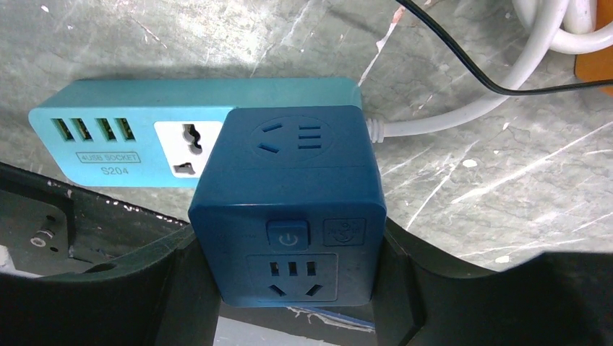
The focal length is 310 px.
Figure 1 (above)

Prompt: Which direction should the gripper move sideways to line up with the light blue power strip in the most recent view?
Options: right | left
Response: left

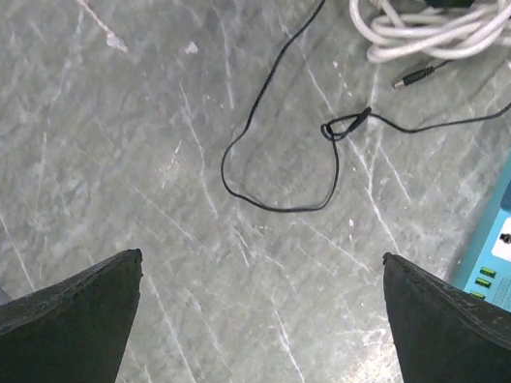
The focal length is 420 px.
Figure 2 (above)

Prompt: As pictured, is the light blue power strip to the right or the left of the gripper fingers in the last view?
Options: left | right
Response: right

